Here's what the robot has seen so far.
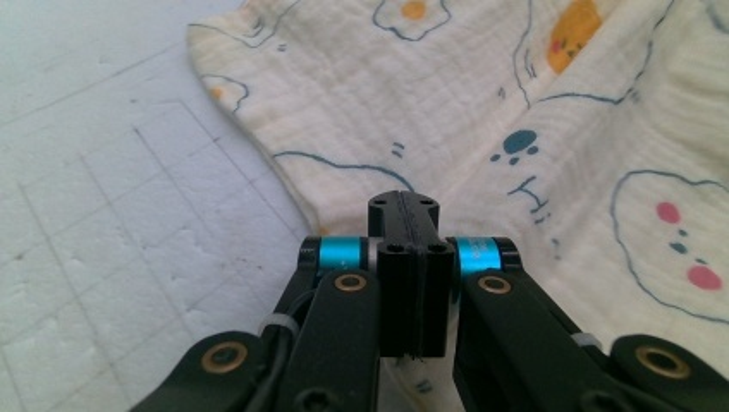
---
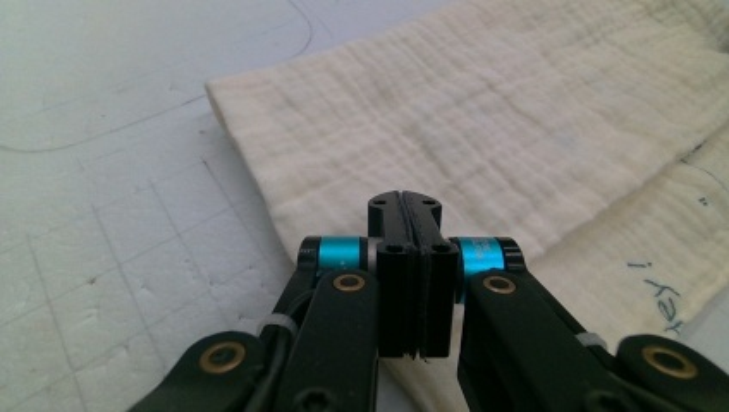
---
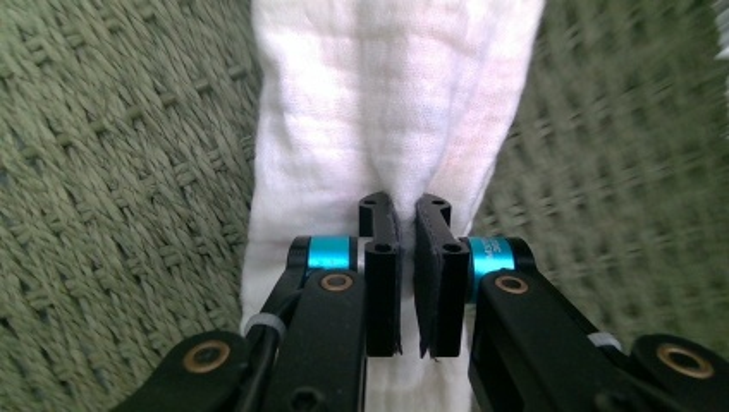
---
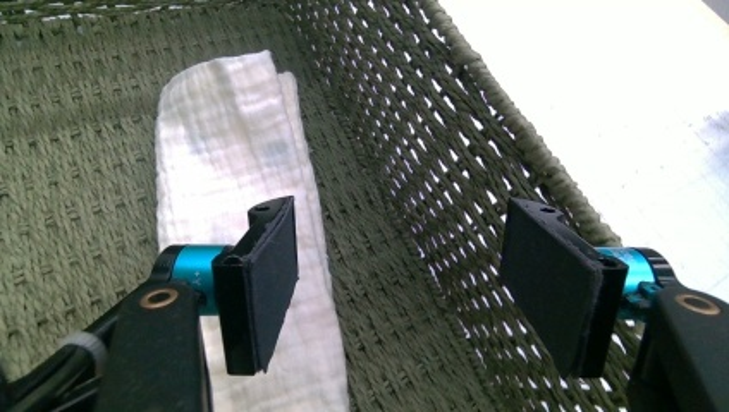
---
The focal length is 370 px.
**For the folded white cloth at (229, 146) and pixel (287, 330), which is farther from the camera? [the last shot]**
folded white cloth at (229, 146)

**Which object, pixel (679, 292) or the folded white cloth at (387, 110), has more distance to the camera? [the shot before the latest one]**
pixel (679, 292)

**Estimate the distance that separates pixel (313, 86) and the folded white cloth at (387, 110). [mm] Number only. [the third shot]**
19

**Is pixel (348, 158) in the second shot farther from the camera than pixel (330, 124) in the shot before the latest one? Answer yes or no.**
yes

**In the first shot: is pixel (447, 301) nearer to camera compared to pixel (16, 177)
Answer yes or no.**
yes

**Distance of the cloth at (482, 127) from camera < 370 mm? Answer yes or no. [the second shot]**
yes

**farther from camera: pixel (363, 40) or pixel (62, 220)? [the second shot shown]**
pixel (363, 40)

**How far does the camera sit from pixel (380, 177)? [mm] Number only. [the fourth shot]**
231

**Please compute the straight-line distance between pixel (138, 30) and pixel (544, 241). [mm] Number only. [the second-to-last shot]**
137

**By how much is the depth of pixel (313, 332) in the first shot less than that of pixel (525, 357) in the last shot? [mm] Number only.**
108

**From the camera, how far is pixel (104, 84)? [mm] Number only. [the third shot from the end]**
156

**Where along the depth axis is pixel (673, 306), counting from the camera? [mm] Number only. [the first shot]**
109

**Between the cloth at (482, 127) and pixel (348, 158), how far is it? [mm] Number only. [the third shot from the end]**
63

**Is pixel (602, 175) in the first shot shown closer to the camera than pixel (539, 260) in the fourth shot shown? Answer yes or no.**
no

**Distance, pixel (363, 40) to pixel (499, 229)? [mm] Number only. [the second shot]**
113

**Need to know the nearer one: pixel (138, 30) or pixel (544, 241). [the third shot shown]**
pixel (138, 30)

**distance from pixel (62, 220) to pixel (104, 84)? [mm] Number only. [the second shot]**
66

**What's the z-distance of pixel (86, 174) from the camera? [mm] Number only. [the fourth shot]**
199

